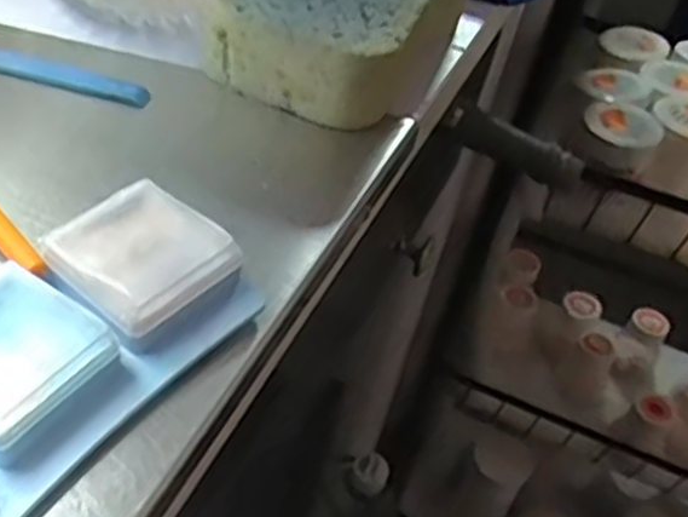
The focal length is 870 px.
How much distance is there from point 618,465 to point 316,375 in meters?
0.29

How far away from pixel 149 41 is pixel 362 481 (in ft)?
1.81

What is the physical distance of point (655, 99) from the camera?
69.7 cm

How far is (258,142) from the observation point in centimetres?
31.1

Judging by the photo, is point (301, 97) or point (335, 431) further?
point (335, 431)

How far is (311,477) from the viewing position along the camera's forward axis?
2.963ft

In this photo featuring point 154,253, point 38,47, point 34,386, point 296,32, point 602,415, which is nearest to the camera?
point 34,386

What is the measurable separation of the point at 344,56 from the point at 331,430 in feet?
2.10

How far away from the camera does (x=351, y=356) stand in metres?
0.86

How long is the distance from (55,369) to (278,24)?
154mm

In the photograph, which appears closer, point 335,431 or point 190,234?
point 190,234

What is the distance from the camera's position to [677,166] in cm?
67.9

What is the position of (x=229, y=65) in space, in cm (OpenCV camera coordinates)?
(-4.3, -7.2, 32.1)

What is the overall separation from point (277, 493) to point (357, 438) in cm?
10.4

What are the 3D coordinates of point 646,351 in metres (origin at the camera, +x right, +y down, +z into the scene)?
(0.294, 0.091, 0.899)

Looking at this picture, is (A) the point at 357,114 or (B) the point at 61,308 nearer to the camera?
(B) the point at 61,308

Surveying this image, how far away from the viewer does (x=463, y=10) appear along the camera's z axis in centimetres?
39.8

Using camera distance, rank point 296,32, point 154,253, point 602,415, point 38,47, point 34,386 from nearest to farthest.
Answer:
1. point 34,386
2. point 154,253
3. point 296,32
4. point 38,47
5. point 602,415

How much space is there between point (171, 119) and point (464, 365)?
24.41 inches

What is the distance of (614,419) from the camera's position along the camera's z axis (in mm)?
881

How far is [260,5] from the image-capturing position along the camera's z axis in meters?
0.31

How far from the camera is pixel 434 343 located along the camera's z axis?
0.87 m

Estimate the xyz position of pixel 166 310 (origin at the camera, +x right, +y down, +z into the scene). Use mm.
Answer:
(-47, 14, 225)
